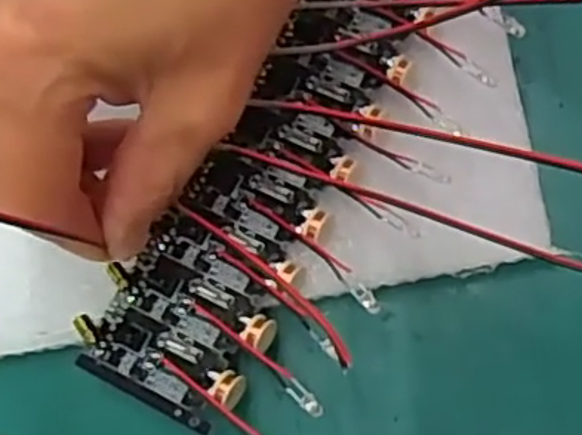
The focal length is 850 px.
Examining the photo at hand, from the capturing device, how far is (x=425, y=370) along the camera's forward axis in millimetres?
221

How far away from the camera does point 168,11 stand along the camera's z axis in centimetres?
17.9

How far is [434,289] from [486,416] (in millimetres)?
36

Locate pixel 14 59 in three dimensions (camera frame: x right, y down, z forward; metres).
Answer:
(-0.050, -0.029, 0.172)

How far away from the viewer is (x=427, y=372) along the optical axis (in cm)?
22.0

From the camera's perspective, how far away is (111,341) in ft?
0.75

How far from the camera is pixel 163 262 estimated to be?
0.765 ft

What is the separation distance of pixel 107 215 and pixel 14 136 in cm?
3.9

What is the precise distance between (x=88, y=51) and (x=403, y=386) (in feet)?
0.37

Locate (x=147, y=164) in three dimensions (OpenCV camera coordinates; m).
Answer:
(-0.032, -0.012, 0.205)

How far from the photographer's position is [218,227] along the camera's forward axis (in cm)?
23.2

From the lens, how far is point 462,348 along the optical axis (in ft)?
0.72

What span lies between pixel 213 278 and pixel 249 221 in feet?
0.06

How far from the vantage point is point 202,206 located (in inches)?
9.26

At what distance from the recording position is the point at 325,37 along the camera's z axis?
238mm

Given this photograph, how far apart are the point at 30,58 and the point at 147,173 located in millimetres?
42

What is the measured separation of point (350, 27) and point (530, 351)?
4.00 inches

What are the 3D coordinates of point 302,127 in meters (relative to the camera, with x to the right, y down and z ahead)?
(0.004, -0.024, 0.233)
